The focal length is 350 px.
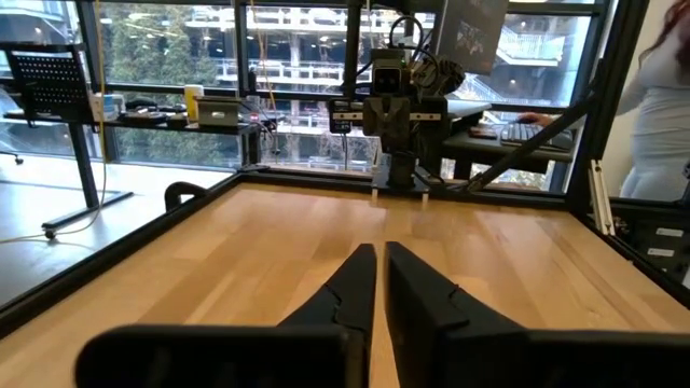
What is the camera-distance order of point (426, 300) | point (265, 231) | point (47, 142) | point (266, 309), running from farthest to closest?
1. point (47, 142)
2. point (265, 231)
3. point (266, 309)
4. point (426, 300)

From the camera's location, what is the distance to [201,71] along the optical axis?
3.317 metres

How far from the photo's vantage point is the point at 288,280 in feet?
1.415

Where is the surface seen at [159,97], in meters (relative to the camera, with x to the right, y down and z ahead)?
(-1.871, -0.989, 3.425)

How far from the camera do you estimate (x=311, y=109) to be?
130.57 inches

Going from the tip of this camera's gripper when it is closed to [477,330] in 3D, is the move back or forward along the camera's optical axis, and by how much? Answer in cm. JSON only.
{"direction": "back", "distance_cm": 5.3}

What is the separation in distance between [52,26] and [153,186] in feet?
6.183

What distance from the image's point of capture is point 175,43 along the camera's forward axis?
3.269m

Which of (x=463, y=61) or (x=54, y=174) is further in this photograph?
(x=54, y=174)

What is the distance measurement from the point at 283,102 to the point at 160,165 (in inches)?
59.02

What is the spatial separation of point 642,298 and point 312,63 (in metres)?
3.216

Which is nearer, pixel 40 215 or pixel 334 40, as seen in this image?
pixel 40 215

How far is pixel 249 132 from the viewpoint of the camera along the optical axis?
7.006ft

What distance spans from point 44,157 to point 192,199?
4.258 meters

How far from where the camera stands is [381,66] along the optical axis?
22.18 inches

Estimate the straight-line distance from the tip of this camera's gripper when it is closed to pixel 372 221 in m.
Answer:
0.513

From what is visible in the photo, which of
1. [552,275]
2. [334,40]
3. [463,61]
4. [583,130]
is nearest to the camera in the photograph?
[552,275]

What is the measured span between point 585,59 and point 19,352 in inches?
157.19

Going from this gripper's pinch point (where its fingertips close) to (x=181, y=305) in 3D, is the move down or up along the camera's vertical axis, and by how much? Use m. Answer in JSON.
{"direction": "down", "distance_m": 0.099}

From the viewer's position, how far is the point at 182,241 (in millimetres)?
518

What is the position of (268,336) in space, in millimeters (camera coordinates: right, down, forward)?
(-8, 14, 34)

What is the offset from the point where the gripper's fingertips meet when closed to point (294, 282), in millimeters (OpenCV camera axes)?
(-75, 85, 317)

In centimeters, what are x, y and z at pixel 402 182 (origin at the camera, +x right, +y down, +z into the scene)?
(11.9, -3.2, 76.3)

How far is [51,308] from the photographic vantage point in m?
0.364

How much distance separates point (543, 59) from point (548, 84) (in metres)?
0.229

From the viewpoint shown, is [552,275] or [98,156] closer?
[552,275]

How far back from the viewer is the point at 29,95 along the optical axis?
2030 mm
